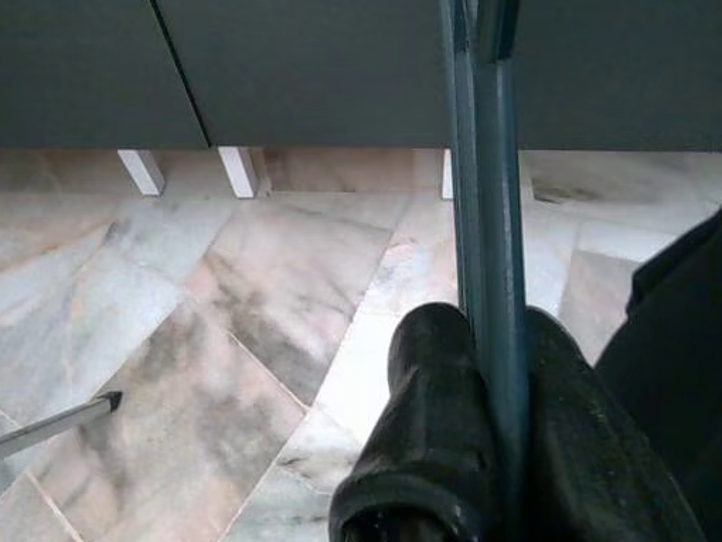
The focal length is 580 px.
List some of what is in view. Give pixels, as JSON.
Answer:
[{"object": "dark hanger", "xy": [482, 135]}]

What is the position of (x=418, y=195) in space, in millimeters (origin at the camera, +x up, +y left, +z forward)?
(145, -113, 1109)

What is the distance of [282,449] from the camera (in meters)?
0.841

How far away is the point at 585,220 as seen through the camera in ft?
3.399

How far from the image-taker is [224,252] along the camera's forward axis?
1062 mm

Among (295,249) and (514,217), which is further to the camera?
(295,249)

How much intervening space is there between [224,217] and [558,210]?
0.638 metres

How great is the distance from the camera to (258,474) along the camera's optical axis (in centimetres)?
82.2

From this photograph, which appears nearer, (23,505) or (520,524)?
(520,524)

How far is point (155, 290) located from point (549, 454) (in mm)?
1039

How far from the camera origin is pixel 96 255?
1083mm

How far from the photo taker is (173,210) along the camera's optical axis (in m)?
1.134

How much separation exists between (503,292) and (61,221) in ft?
4.052

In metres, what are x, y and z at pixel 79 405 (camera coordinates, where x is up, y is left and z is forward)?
(-0.213, 0.443, 0.911)

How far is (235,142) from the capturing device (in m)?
0.886

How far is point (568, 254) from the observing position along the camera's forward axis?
0.997 m

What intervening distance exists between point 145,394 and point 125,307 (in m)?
0.177

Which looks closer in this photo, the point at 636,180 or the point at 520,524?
the point at 520,524
